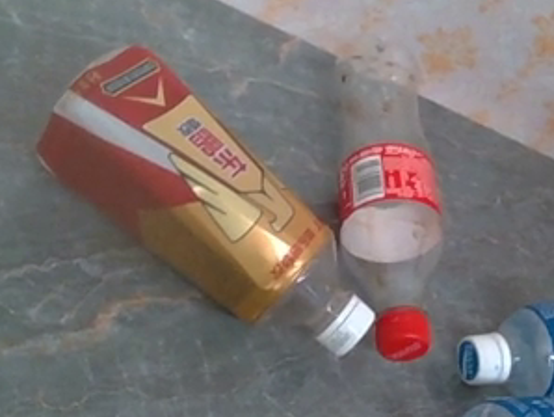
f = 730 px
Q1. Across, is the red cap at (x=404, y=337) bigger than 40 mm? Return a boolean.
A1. false

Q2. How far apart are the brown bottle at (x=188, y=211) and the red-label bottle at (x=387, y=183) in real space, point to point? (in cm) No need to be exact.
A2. It comes to 13 cm.

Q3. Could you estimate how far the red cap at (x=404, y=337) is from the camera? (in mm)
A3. About 388 mm.

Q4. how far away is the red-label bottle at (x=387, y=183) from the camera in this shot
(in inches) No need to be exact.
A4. It's 17 in away.

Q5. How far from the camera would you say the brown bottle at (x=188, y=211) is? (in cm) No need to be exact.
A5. 34 cm.

